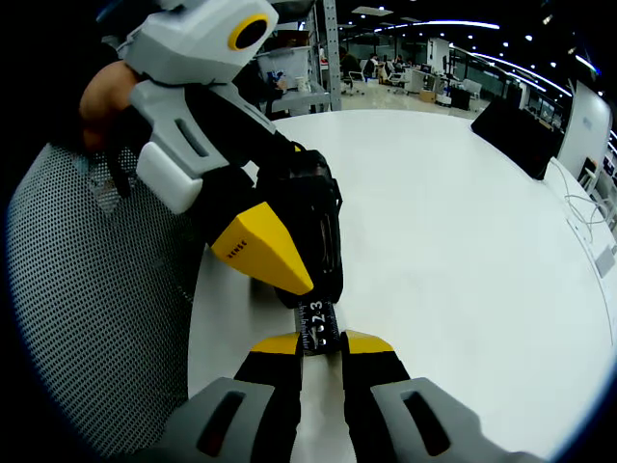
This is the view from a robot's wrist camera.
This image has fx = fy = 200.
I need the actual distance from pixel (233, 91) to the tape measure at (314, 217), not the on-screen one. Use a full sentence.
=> The vector from pixel (233, 91) to the tape measure at (314, 217) has a length of 0.123 meters.
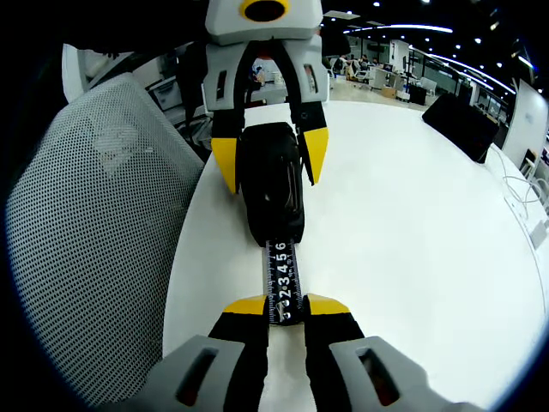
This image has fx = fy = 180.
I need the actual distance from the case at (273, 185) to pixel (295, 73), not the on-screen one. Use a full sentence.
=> The vector from the case at (273, 185) to pixel (295, 73) has a length of 0.090 meters.
